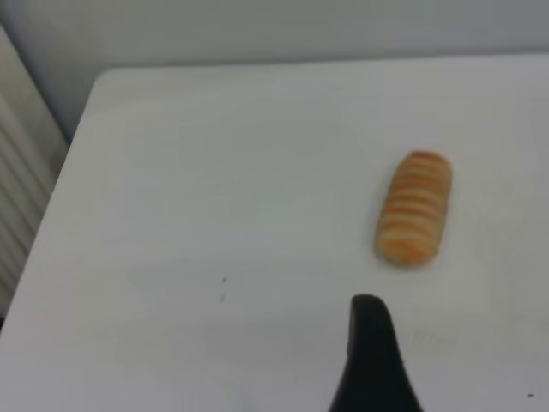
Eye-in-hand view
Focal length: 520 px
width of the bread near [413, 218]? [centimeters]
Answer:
6 cm
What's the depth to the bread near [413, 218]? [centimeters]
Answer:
53 cm
